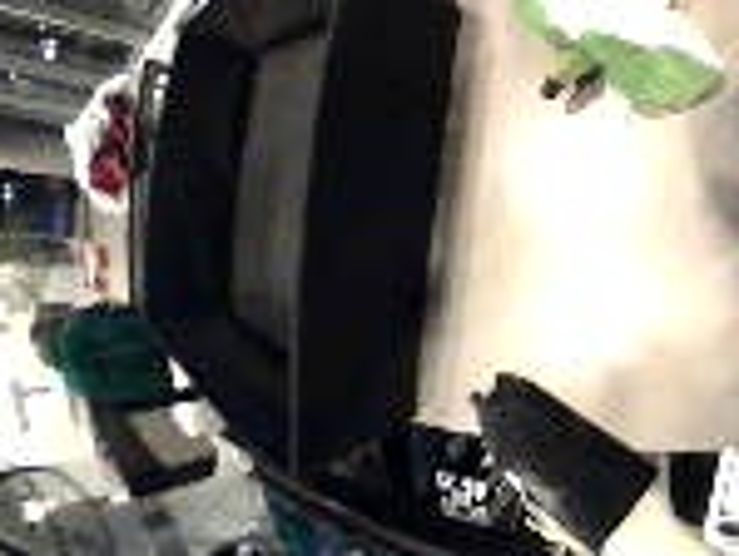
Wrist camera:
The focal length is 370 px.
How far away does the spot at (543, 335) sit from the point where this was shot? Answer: Somewhere near 0.262 meters.
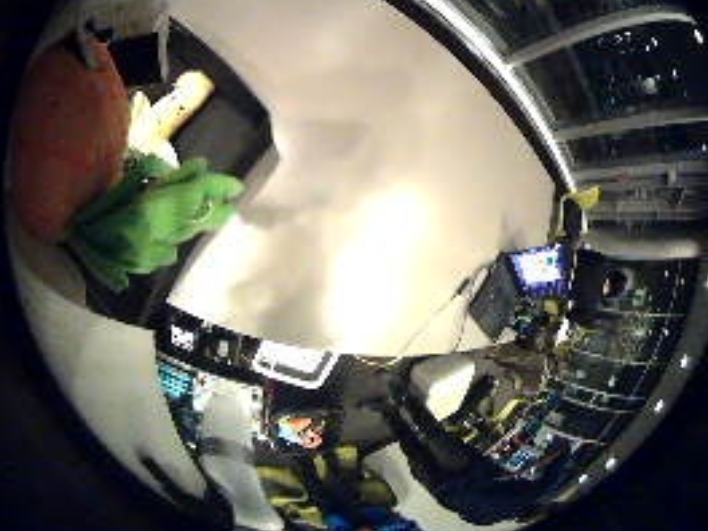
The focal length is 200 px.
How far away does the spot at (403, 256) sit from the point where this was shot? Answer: Somewhere near 0.489 meters.
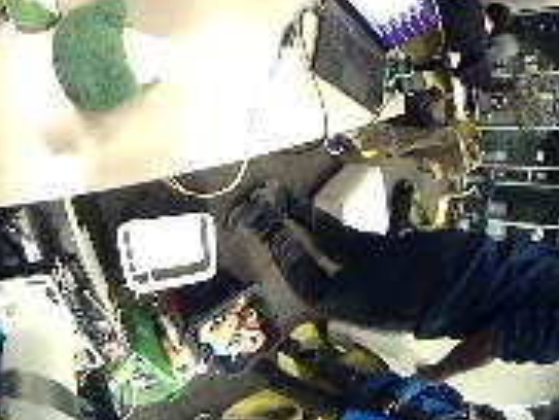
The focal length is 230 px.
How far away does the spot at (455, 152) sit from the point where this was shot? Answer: Somewhere near 1.232 meters.
